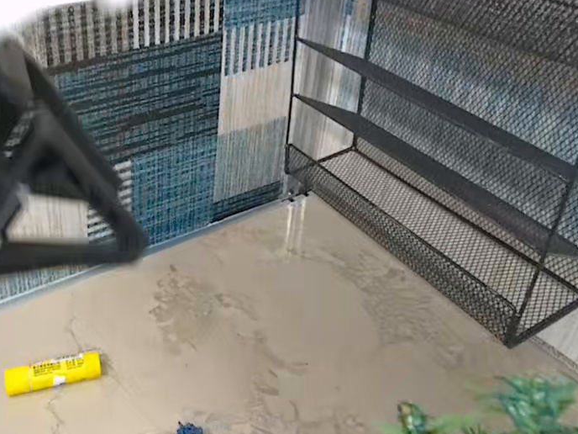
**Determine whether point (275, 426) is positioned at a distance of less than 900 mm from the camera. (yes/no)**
Yes.

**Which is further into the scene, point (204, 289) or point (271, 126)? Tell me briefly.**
From the camera's viewpoint, the farther of point (204, 289) and point (271, 126) is point (271, 126).

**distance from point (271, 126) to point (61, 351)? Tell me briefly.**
The direct distance between point (271, 126) and point (61, 351) works out to 454 mm.

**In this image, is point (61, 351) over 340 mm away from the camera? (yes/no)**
Yes.

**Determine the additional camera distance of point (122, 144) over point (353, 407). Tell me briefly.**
With point (353, 407) set to zero depth, point (122, 144) sits at 99 mm.

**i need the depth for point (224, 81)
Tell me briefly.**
Point (224, 81) lies at roughly 782 mm from the camera.

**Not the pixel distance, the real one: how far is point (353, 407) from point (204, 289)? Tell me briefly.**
As the crow flies, point (353, 407) to point (204, 289) is 210 mm.

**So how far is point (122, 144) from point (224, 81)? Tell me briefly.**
As the crow flies, point (122, 144) to point (224, 81) is 168 mm.

